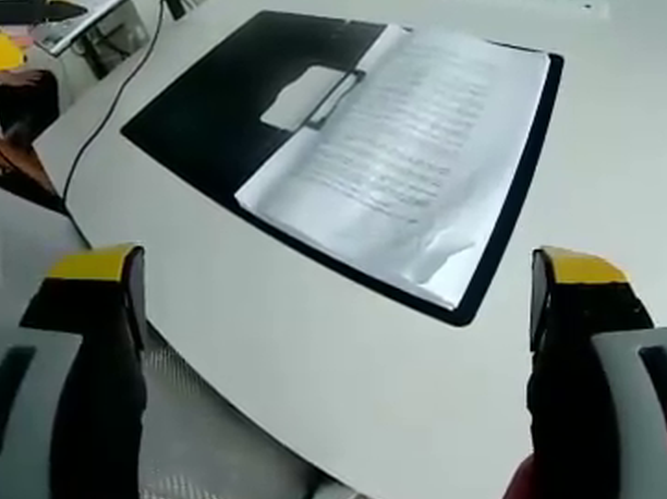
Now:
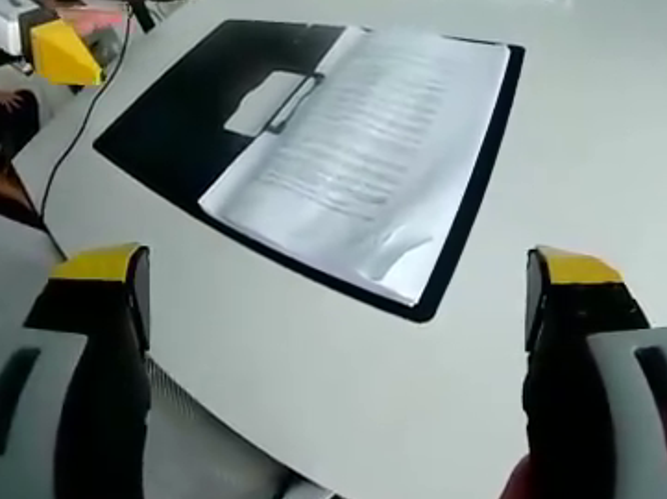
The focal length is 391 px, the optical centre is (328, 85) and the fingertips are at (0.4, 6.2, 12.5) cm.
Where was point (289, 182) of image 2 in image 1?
[330, 179]
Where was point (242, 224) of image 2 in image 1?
[282, 220]
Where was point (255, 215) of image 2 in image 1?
[295, 212]
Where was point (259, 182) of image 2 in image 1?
[299, 178]
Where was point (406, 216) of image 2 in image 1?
[449, 220]
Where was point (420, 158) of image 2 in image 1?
[462, 161]
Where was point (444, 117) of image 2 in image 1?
[485, 121]
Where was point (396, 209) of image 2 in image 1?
[439, 212]
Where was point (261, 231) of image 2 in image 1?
[301, 229]
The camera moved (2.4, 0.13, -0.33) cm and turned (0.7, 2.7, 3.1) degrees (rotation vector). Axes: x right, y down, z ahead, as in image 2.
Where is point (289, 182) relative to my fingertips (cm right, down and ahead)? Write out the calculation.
Same point in image 1: (330, 179)
Lens distortion: small
Without the rotation = (330, 179) rotated by (-0.7, -2.7, -3.1) degrees = (317, 184)
Parallax in x = 317 - 289 = 28 px
Pixels from centre = 317 - 328 = -11 px
Depth = (focal length · move right - pixels from centre · move ahead) / parallax = (391 · 2.4 - (-11) · (-0.33)) / 28 = (938.4 - 3.63) / 28 = 934.77 / 28 = 33.4 cm
Right of the camera ≈ -3.5 cm
Down from the camera ≈ 8.4 cm
From the fingertips = (right, down, depth) - fingertips = (-3.5, 8.4, 33.4) - (0.4, 6.2, 12.5) = (-3.9, 2.2, 20.9) cm
Is that point where the fingertips would close? no
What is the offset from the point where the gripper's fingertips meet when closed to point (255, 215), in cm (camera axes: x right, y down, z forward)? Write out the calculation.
Same point in image 1: (295, 212)
Lens distortion: too large to triangulate
Depth ≈ 31.0 cm
Right of the camera ≈ -6.1 cm
Down from the camera ≈ 10.8 cm
From the fingertips = (right, down, depth) - fingertips = (-6.1, 10.8, 31.0) - (0.4, 6.2, 12.5) = (-6.5, 4.6, 18.5) cm
Is that point where the fingertips would close? no
